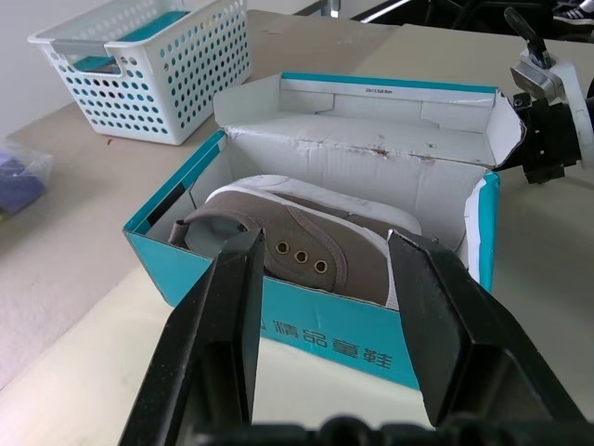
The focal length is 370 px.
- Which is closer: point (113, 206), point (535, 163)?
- Point (535, 163)
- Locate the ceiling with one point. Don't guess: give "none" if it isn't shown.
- none
